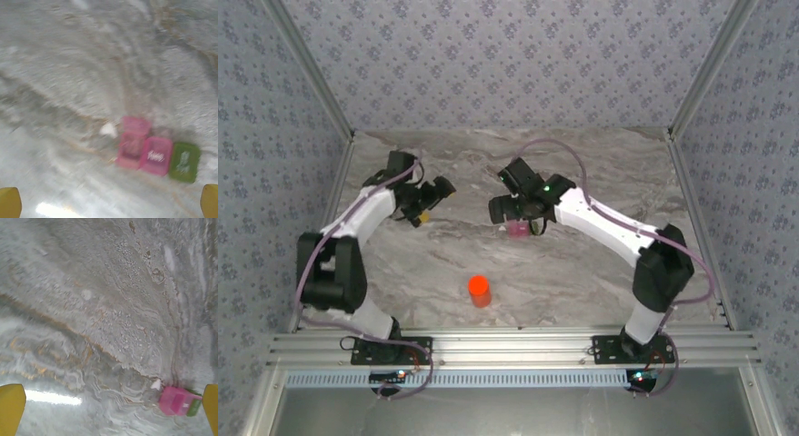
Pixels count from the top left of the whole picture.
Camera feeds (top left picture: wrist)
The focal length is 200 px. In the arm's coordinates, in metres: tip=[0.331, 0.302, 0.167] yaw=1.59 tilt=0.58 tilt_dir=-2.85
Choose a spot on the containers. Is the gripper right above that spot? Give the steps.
Containers: at (156, 153)
Spot straight below the gripper: (130, 165)
Gap right in the image ≈ 0.029 m
Gap up in the image ≈ 0.012 m
Image right, in the arm's axes = (cos(yaw), sin(yaw)) = (cos(1.59), sin(1.59)) = (-0.019, 1.000)
Image up, in the arm's axes = (-sin(yaw), cos(yaw)) = (-1.000, -0.019)
Move = gap right * image right + gap up * image up = 0.029 * (-0.019, 1.000) + 0.012 * (-1.000, -0.019) = (-0.013, 0.029) m
Goal = tip + move = (0.331, 0.302) + (-0.013, 0.029) = (0.318, 0.331) m
Distance to move = sqrt((-0.013)^2 + 0.029^2) = 0.032 m
Lined up (within 0.02 m)? 0.032 >= 0.02, so no
